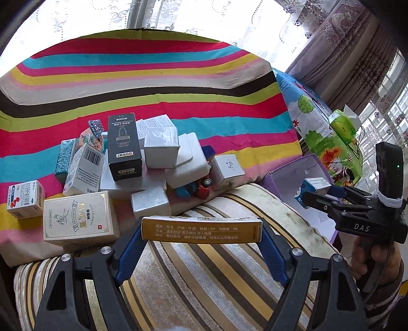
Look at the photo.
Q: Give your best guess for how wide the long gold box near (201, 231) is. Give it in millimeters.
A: 17 millimeters
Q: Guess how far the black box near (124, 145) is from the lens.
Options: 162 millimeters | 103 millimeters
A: 162 millimeters
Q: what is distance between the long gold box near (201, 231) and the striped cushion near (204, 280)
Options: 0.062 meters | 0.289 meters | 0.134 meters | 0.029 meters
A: 0.062 meters
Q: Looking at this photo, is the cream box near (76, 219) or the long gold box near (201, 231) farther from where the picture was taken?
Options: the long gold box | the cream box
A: the cream box
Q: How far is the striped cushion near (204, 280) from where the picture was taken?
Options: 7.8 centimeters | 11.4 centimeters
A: 11.4 centimeters
